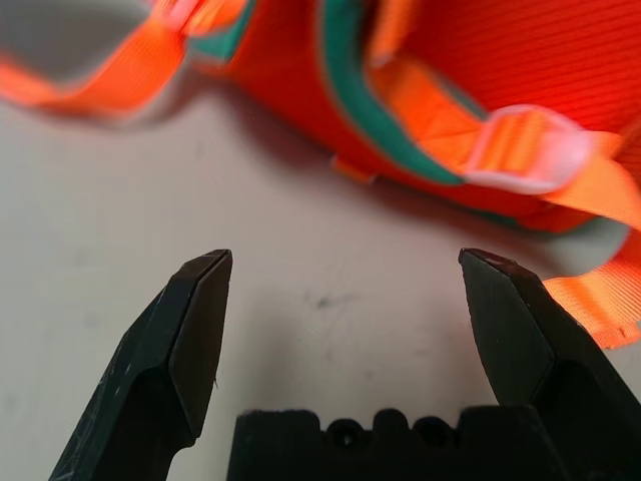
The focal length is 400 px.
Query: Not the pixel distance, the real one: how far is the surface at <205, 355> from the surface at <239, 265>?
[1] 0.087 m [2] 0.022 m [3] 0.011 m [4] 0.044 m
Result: 1
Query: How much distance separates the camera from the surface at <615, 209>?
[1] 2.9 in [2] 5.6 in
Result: 2
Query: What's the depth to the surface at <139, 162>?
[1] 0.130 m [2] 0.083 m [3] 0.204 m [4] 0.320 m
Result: 3
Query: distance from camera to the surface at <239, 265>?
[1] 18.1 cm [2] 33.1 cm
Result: 1
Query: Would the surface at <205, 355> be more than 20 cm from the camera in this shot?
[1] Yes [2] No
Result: 2
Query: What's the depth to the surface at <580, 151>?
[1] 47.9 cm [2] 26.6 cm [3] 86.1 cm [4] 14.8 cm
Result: 4
